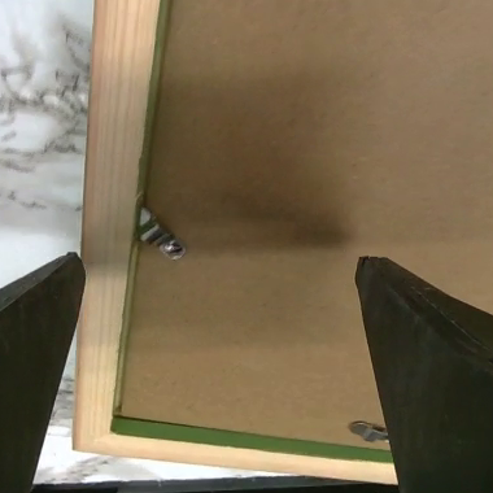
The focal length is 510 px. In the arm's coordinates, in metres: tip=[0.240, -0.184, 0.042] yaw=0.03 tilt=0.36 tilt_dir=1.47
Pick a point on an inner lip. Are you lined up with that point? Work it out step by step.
Inner lip: at (155, 84)
Going straight down, the gripper lands at: (223, 234)
Error right in the image ~ -0.017 m
Error up in the image ~ 0.051 m
Image right, in the arm's axes = (cos(yaw), sin(yaw)) = (cos(0.03), sin(0.03)) = (1.000, 0.030)
Image up, in the arm's axes = (-sin(yaw), cos(yaw)) = (-0.030, 1.000)
Move = error right * image right + error up * image up = -0.017 * (1.000, 0.030) + 0.051 * (-0.030, 1.000) = (-0.019, 0.050) m
Target = tip + move = (0.240, -0.184) + (-0.019, 0.050) = (0.221, -0.134) m
Length of the move = sqrt((-0.019)**2 + 0.050**2) = 0.053 m
Lined up (within 0.02 m)? 0.053 >= 0.02, so no
